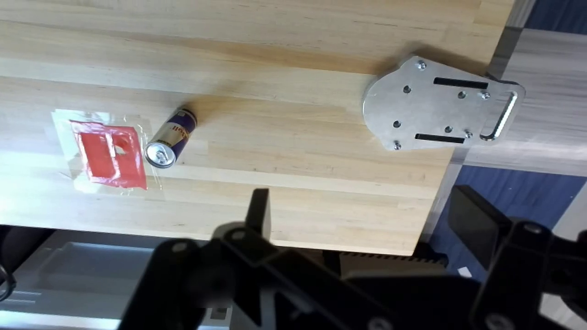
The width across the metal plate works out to 15.6 cm.
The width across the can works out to 4.9 cm.
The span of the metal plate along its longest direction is 28.7 cm.
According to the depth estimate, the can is 54.4 cm from the camera.
